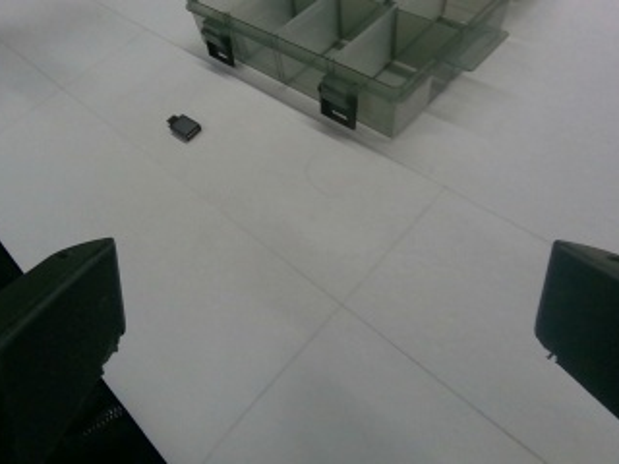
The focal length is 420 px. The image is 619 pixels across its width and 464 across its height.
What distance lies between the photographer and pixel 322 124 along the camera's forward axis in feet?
0.93

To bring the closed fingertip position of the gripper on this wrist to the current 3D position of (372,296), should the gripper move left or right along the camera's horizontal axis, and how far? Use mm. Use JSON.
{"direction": "right", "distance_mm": 29}

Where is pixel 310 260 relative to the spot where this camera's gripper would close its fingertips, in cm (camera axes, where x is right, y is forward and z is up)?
(-0.3, 12.0, -0.9)

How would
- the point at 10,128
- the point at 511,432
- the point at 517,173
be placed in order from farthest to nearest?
1. the point at 10,128
2. the point at 517,173
3. the point at 511,432

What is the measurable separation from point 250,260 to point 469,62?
0.17 metres

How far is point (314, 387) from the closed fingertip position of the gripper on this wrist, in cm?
10.9

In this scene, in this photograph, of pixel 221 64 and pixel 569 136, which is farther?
pixel 221 64

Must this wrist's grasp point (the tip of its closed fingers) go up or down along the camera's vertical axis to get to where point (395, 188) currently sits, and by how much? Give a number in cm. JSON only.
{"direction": "up", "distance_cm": 3.2}

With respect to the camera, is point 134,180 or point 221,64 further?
point 221,64

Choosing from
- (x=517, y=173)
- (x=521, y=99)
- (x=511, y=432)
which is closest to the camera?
(x=511, y=432)

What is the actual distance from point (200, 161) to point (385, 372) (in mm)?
178

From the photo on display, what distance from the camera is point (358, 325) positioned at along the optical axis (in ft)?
0.69

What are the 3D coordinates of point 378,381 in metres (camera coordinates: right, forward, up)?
(0.032, 0.196, -0.069)

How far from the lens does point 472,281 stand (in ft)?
0.70

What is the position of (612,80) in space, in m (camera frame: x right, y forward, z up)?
(0.191, 0.273, 0.096)

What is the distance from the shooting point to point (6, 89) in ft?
1.16

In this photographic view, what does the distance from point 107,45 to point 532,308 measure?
0.39 metres

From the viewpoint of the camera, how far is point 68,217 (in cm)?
27.1

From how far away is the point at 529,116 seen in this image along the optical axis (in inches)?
10.47

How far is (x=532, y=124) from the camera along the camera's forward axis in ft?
0.86

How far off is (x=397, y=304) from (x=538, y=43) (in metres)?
0.22

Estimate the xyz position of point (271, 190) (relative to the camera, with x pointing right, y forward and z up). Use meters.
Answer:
(-0.024, 0.261, 0.026)

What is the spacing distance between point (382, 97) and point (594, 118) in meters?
0.13

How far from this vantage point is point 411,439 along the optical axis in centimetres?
18.2

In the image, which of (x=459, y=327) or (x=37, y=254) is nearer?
(x=459, y=327)

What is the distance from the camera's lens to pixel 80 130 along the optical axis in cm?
31.3

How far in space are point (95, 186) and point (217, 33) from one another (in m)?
0.14
